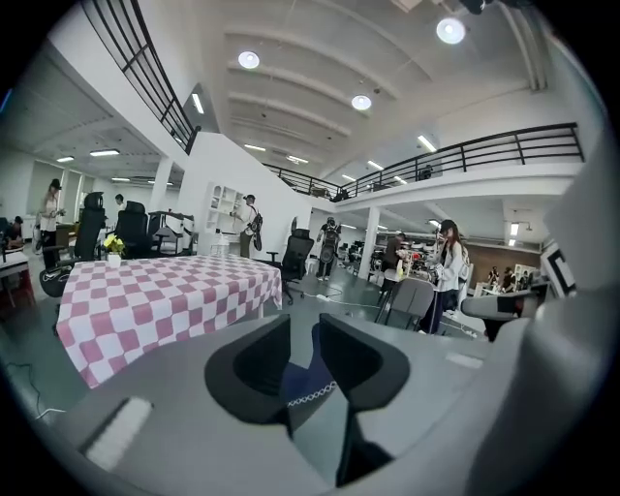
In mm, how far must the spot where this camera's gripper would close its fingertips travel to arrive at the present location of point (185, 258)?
1126

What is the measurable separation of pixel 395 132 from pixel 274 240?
5.203 m

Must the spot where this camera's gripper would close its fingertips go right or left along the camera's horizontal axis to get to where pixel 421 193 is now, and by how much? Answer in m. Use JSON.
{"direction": "right", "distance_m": 2.615}

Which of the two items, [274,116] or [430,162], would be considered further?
[274,116]

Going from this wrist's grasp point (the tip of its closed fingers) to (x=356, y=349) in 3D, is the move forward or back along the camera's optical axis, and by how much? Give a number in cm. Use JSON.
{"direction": "back", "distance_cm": 3.7}

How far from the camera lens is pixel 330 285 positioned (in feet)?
11.039

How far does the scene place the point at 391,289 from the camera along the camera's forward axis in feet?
4.898

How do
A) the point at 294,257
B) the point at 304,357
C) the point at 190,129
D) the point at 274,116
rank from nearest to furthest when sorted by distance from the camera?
the point at 304,357 → the point at 294,257 → the point at 190,129 → the point at 274,116

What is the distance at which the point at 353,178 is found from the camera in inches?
249.27

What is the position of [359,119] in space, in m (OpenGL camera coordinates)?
(1.997, 4.600, -4.170)

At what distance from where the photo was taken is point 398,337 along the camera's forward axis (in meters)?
0.064

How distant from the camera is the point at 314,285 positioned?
10.457 ft

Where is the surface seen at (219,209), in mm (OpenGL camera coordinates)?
(-2023, 834, -3101)

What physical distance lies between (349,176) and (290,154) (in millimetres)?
2927

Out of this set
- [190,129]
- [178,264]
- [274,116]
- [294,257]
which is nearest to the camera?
[178,264]

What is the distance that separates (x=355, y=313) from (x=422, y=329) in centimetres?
99.6

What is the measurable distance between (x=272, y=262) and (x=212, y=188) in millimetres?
2250

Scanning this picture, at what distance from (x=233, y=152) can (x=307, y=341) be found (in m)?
4.609

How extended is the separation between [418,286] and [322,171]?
6.343 metres

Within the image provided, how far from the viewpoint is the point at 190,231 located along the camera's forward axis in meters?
3.061

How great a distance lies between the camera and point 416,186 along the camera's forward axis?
2.737m

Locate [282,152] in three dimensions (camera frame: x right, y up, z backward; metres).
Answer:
(-1.038, 4.204, -5.928)

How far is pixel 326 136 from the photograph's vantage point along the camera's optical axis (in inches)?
207.55

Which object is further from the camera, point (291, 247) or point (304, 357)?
point (291, 247)

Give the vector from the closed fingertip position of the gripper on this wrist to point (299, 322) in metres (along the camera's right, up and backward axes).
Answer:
(-0.075, -0.893, -1.551)

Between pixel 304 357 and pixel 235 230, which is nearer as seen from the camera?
pixel 304 357

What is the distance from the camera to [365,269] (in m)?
4.305
